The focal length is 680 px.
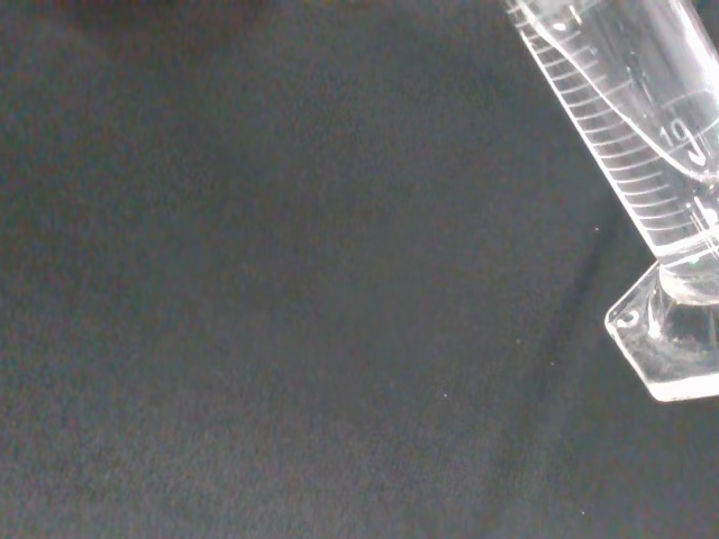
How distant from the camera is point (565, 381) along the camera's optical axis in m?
0.285

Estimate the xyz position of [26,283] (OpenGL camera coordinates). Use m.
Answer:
(-0.113, -0.004, -0.233)

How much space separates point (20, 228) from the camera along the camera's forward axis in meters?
0.233

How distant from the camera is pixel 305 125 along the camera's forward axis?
25.8 centimetres

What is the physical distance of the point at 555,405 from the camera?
28.4 centimetres

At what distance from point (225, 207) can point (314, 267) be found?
0.130 ft

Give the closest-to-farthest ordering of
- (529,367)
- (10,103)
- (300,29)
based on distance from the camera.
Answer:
(10,103) → (300,29) → (529,367)

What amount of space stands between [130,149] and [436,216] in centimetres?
11.6

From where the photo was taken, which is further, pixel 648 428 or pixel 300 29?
pixel 648 428

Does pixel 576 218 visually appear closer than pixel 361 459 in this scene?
No

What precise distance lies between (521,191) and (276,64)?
0.359 ft

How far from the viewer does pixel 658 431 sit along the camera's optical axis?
29.6 centimetres

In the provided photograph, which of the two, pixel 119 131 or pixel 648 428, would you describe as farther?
pixel 648 428

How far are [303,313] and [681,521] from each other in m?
0.189

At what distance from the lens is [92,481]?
0.238m

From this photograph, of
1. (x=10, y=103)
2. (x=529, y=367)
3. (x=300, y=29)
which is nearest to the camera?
(x=10, y=103)

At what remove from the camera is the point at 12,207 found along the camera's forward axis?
0.763ft

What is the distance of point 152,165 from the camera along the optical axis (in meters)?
0.244

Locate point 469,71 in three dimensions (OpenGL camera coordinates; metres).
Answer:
(0.042, 0.080, -0.275)

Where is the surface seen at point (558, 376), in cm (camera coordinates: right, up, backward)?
(8.1, -4.4, -28.4)

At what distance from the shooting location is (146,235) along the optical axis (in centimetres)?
24.3

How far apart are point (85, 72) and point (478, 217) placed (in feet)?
0.505
